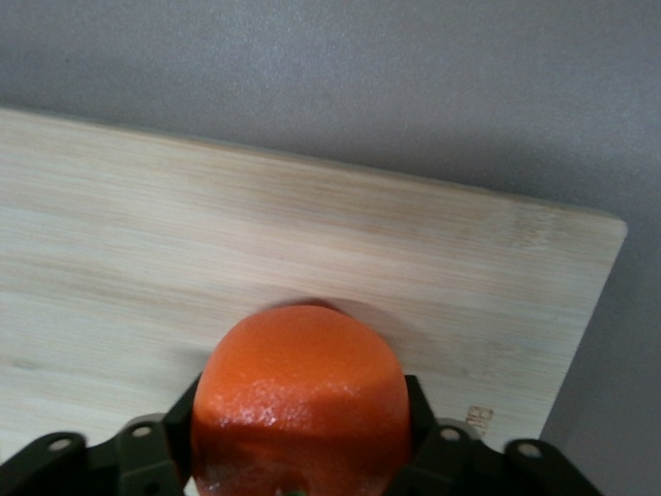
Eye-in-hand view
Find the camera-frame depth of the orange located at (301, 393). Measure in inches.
The camera is 4.4 in from the orange located at (301, 393).

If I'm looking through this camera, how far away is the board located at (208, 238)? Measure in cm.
15.0 cm from the camera.

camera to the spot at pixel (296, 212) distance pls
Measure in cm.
The camera is 14.3 cm from the spot at pixel (296, 212).

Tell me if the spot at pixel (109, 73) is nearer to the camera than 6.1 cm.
no

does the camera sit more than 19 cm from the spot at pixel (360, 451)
no

